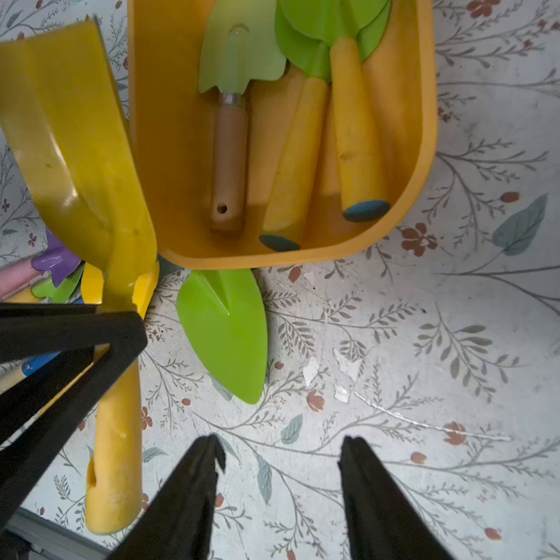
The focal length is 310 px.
The remaining forward travel before the fingers are even with the loose green shovel at pixel <227, 334> is 13 cm.
The side offset from the fingertips to the storage box at pixel <164, 145> works out to 8 cm left.
The forward offset of the storage box at pixel <164, 145> from the gripper's fingertips along the tool axis is 16 cm.
For the arm to point straight at the storage box at pixel <164, 145>, its up/down shift in the gripper's own frame is 7 cm up.
To center on the loose green shovel at pixel <227, 334>, the arm must translate left.
